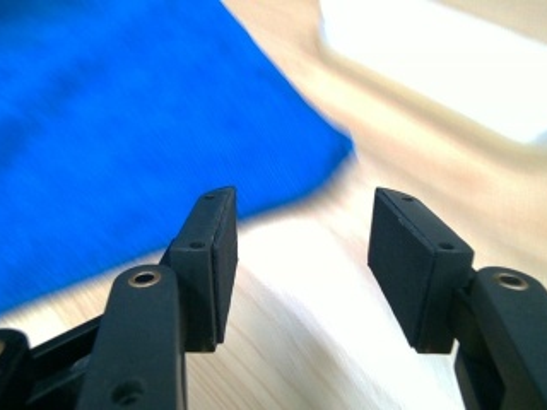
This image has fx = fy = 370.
Q: Quick one: depth of the tray at (460, 72)?
A: Roughly 8.3in.
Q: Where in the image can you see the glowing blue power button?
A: I can't find the glowing blue power button in this picture.
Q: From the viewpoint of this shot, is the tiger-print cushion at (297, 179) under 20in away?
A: I don't see a tiger-print cushion.
Q: What's the camera depth reading for the spot at pixel (23, 67)?
A: 8.9in.
Q: Where along the depth axis is the spot at pixel (238, 158), counting from the camera?
A: The camera is 7.2in from the spot at pixel (238, 158).
